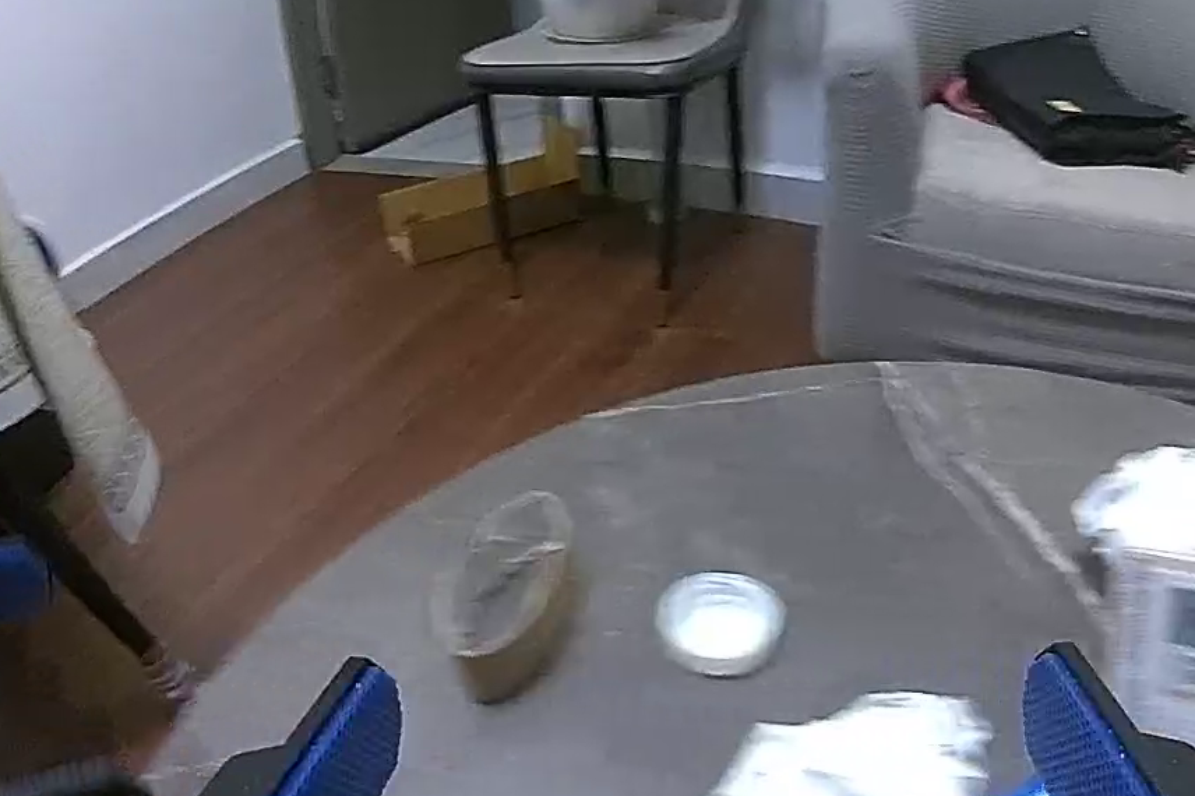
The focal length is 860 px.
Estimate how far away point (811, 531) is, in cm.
27.1
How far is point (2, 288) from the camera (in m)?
0.448
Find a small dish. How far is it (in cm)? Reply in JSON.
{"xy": [722, 623], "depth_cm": 23.1}
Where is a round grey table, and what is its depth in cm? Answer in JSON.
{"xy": [991, 428], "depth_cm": 31.4}
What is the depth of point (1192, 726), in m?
0.161
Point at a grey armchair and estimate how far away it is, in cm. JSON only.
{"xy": [1075, 204], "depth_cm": 89.7}
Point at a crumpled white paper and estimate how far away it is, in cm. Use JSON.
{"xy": [1173, 490], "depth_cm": 22.6}
